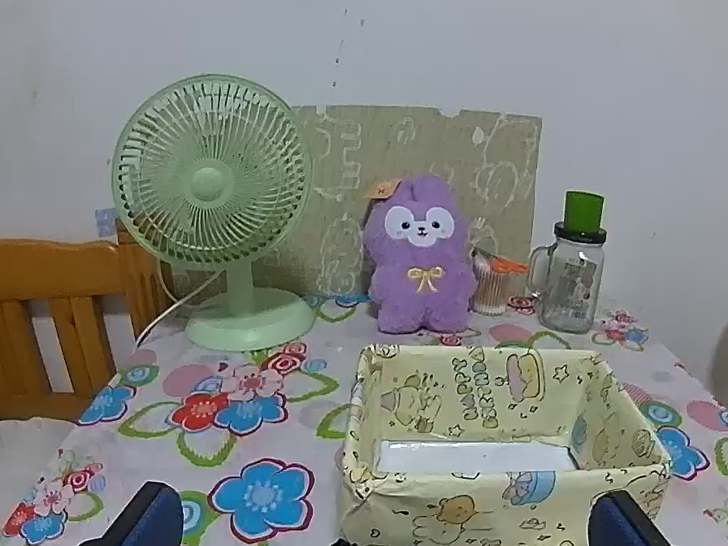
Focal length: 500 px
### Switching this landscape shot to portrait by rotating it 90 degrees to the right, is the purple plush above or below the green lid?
above

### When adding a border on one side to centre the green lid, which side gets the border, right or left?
right

